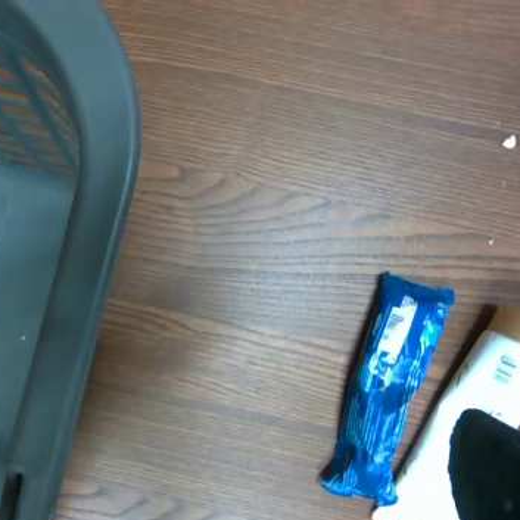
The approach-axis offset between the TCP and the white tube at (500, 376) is 22.7 cm.
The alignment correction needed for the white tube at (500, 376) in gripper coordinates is 24.2 cm to the right and 16.9 cm down.
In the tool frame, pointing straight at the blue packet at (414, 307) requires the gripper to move down.
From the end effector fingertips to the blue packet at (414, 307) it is 34.2 cm.
